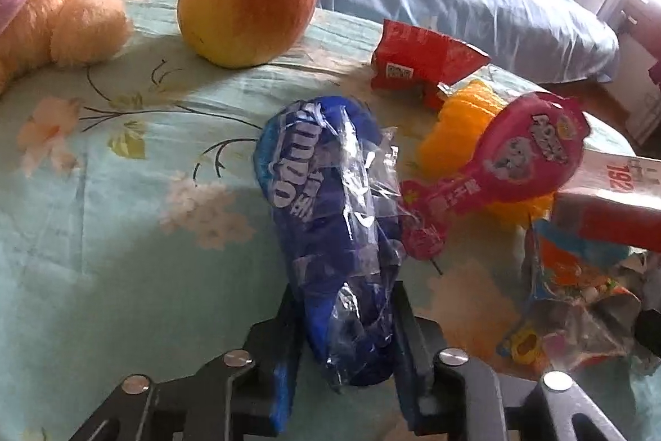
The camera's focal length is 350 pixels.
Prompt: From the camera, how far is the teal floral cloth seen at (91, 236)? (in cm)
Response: approx. 11.5cm

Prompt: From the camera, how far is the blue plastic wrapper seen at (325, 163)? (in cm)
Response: approx. 10.7cm

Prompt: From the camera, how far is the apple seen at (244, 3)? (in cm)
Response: approx. 16.8cm

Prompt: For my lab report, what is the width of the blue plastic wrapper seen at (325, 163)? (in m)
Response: approx. 0.036m

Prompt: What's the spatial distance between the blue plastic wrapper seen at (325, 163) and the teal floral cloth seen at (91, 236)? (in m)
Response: approx. 0.102m

